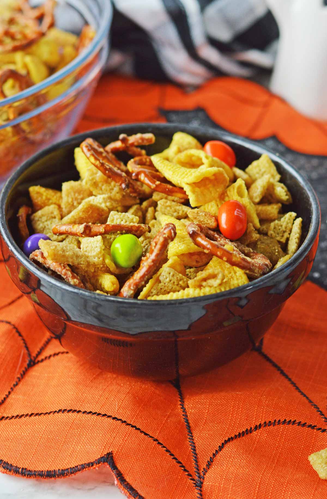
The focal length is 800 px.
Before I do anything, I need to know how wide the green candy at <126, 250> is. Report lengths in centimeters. 1.3 centimeters
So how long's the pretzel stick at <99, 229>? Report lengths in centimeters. 4.4 centimeters
